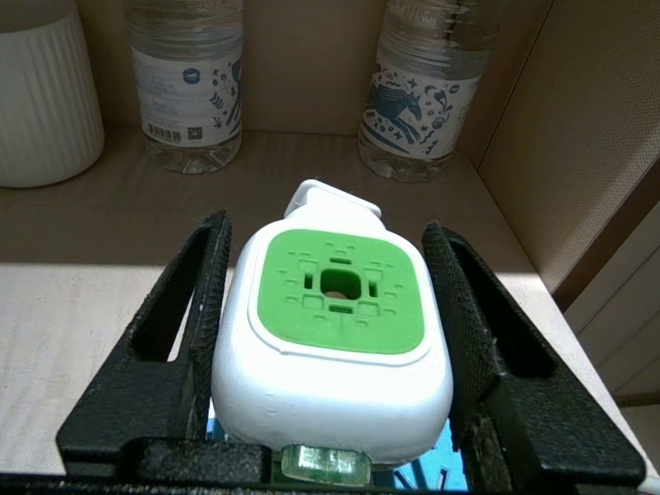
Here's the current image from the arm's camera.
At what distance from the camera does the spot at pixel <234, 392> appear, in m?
0.072

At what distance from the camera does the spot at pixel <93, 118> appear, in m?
0.294

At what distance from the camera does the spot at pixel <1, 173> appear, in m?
0.270

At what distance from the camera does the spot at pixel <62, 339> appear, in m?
0.206

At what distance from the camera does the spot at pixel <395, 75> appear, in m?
0.291

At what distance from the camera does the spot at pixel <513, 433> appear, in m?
0.070

